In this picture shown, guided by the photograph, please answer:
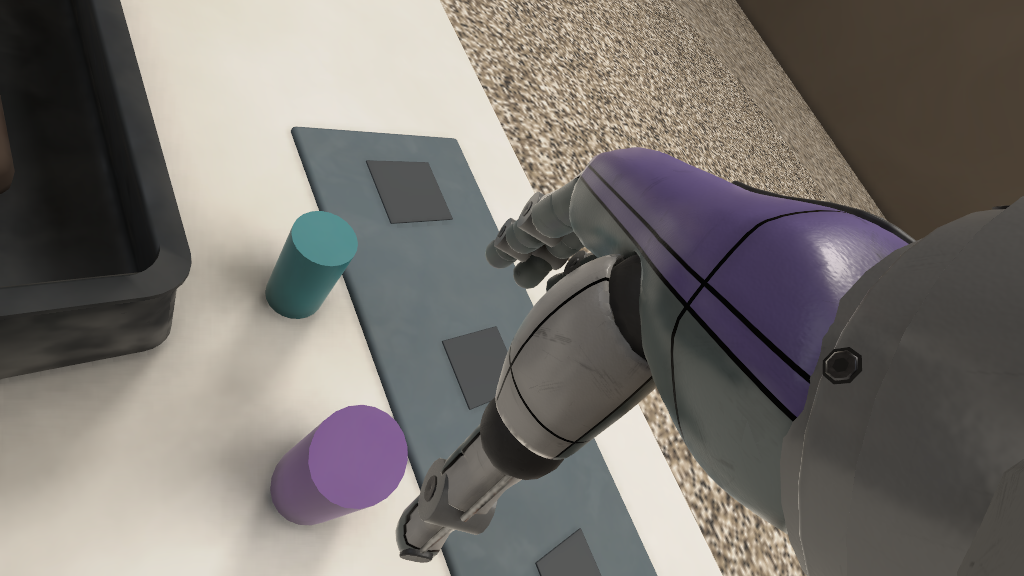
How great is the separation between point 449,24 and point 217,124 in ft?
1.358

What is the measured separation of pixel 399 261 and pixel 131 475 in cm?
25.0

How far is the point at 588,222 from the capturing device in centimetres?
11.7

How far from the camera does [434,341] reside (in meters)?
0.438

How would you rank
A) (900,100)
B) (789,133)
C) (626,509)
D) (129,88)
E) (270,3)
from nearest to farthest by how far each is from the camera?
(129,88)
(626,509)
(270,3)
(789,133)
(900,100)

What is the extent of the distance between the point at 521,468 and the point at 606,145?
794 mm

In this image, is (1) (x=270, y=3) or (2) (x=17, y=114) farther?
(1) (x=270, y=3)

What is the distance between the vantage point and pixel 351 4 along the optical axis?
0.597m

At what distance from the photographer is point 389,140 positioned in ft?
1.706

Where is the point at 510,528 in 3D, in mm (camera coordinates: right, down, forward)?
(-1, 202, 398)

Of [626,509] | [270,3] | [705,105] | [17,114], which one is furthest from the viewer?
[705,105]

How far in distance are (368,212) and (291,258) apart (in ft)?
0.493

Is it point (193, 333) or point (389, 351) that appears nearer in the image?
point (193, 333)

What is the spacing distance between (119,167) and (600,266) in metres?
0.361

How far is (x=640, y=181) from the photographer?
0.103 m

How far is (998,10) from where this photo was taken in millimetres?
1613

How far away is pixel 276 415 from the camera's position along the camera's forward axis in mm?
342

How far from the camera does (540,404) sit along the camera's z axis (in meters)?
0.098

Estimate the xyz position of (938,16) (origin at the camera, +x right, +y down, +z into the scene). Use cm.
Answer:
(154.6, -98.4, 172.0)

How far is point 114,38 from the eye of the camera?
293 mm

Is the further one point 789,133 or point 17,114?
point 789,133

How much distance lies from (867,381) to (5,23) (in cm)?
54.4

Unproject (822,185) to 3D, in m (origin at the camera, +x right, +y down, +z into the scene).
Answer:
(1.028, -0.339, 1.572)
